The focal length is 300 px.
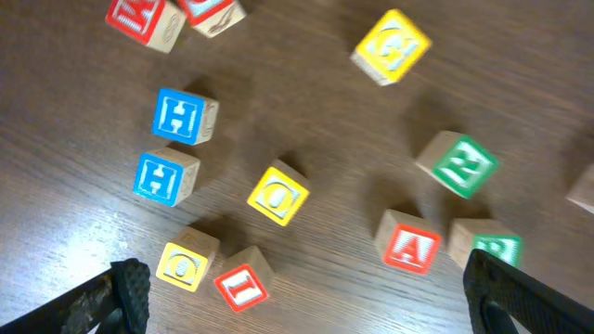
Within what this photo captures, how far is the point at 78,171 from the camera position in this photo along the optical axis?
0.23m

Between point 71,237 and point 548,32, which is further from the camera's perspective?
point 71,237

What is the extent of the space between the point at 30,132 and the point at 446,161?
304 mm

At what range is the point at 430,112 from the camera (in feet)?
0.69

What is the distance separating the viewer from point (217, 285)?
8.39 inches

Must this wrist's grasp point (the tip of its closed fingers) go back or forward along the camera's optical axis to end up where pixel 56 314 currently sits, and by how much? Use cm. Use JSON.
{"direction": "back", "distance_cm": 3.4}

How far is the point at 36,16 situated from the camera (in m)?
0.21

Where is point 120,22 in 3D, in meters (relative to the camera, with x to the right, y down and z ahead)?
(-0.108, -0.088, 0.182)

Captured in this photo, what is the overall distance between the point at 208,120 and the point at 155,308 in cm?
17.2

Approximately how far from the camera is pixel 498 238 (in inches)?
7.59

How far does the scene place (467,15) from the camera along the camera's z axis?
196 millimetres

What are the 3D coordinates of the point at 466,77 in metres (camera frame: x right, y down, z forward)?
(0.115, -0.061, 0.203)

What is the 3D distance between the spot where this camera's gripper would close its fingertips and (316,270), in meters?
0.15

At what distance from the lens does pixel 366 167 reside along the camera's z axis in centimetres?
22.0

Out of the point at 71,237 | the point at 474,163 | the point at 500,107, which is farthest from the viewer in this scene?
the point at 71,237

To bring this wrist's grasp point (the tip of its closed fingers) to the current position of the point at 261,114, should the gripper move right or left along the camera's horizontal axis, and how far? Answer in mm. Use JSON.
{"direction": "left", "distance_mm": 25}

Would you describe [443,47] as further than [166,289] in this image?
No

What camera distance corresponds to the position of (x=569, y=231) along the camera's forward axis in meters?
0.22

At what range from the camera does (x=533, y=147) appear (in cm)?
20.9

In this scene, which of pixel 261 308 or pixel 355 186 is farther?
pixel 261 308

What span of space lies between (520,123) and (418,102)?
0.07m

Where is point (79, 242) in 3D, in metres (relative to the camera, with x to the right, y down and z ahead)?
(-0.181, 0.062, 0.247)

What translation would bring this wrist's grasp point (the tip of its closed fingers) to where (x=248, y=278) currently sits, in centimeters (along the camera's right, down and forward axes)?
(-3.4, 4.4, 11.6)

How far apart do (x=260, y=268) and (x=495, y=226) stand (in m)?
0.17

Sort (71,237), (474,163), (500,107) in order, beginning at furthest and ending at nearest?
1. (71,237)
2. (500,107)
3. (474,163)

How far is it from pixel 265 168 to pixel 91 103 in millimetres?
139

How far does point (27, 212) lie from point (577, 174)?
42.3 centimetres
